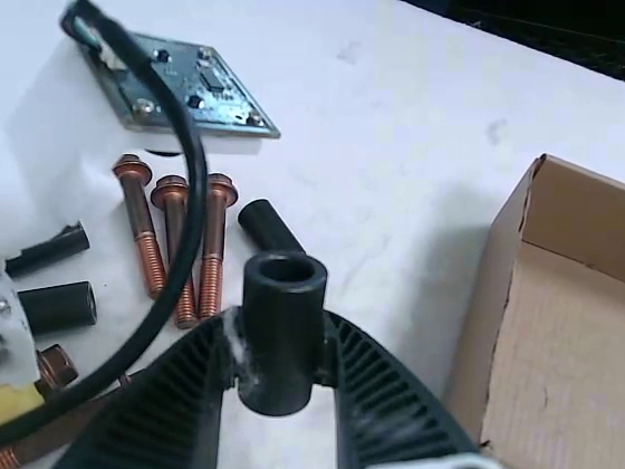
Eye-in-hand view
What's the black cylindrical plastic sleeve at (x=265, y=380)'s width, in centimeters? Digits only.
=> 2.1
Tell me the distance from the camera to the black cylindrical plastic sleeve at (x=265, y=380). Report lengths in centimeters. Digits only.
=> 12.8
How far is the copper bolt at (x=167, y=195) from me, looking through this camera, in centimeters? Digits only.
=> 24.6
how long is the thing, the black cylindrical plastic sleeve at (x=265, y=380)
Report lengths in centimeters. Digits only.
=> 4.3
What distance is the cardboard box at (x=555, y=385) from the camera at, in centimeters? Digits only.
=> 22.3
